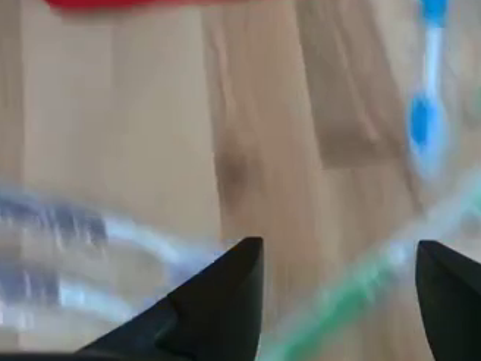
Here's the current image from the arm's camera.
how far forward must the claw go to be level with the green toothbrush at pixel [480, 194]
(A) 6.5 cm
(B) 3.1 cm
(C) 13.6 cm
(A) 6.5 cm
How big is the sideways gap from the hand to the green toothbrush at pixel [480, 194], and which way?
(A) right: 5.7 cm
(B) left: 5.7 cm
(A) right: 5.7 cm
